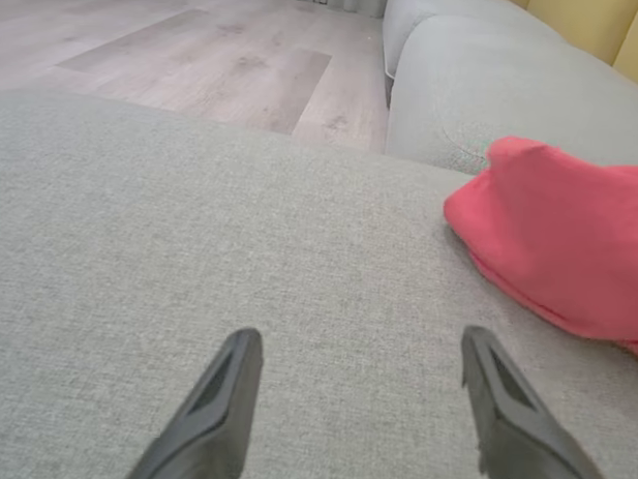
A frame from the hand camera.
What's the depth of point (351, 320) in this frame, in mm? 229 millimeters
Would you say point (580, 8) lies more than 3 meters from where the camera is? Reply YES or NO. NO
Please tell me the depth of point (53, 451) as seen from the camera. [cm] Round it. 16 centimeters
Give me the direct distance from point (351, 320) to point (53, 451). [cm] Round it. 13 centimeters
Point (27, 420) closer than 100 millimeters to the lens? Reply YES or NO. NO
